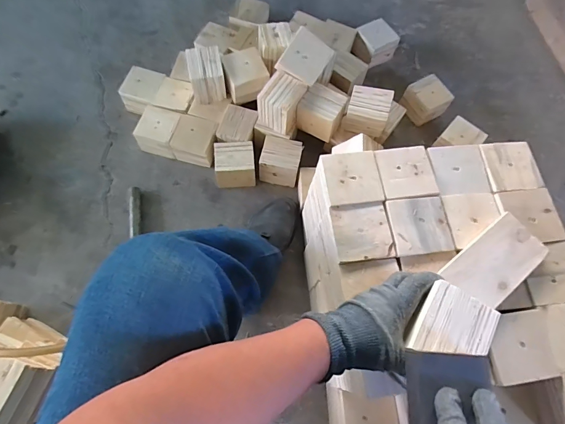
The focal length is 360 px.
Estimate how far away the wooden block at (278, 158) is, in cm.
88.2
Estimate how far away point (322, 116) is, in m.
0.803
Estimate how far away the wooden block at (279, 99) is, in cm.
84.0
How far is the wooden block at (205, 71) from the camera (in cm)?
87.6
